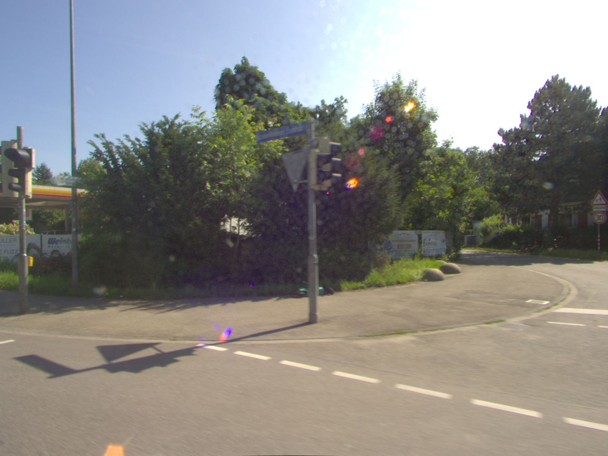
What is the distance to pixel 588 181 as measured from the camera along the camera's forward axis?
83.4ft

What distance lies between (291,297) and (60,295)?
19.9ft

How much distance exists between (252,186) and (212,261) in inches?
106

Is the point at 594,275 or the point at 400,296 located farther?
the point at 594,275

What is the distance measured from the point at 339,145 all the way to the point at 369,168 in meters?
5.43

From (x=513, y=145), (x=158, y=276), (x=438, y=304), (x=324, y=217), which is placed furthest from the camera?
(x=513, y=145)

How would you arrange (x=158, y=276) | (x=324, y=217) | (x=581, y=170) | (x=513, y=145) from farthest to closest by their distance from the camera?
(x=513, y=145) → (x=581, y=170) → (x=324, y=217) → (x=158, y=276)

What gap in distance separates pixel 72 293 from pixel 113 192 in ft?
9.13

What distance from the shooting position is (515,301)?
8.67 meters

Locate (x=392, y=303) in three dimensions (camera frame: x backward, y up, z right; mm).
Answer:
(-8555, -1647, 1998)

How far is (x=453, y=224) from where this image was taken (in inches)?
768

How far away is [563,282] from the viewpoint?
1115cm

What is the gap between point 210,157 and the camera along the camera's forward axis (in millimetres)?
11089

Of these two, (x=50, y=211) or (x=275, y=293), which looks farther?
(x=50, y=211)

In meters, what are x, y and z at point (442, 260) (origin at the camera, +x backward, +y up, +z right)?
(-15.75, -1.32, 5.71)

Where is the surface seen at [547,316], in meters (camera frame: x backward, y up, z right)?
(-7.20, -1.61, 4.56)

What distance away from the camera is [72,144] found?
32.3 feet

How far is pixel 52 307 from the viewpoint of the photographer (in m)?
7.93

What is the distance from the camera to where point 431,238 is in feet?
60.3

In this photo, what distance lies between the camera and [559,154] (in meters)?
24.4

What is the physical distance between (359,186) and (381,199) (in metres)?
0.78

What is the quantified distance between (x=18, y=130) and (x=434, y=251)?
55.3 ft

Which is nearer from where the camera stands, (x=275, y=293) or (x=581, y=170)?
(x=275, y=293)
